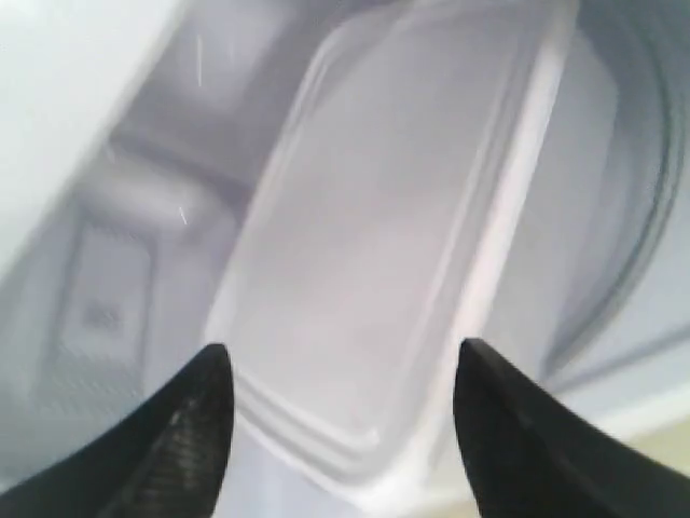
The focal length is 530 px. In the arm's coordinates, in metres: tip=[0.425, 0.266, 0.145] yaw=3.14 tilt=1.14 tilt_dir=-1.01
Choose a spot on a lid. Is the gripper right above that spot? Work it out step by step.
Lid: at (380, 229)
Going straight down, the gripper lands at: (431, 399)
Offset right in the picture ≈ -0.014 m
Offset up in the picture ≈ 0.056 m
Picture right, in the arm's axes = (cos(yaw), sin(yaw)) = (cos(3.14), sin(3.14)) = (-1.000, 0.002)
Picture up, in the arm's axes = (-sin(yaw), cos(yaw)) = (-0.002, -1.000)
Move = offset right × picture right + offset up × picture up = -0.014 × (-1.000, 0.002) + 0.056 × (-0.002, -1.000) = (0.014, -0.056) m
New position = tip + move = (0.425, 0.266) + (0.014, -0.056) = (0.439, 0.210) m
Length of the move = √(0.014² + (-0.056)²) = 0.058 m
Lined up (within 0.02 m)? 0.058 ≥ 0.02, so no
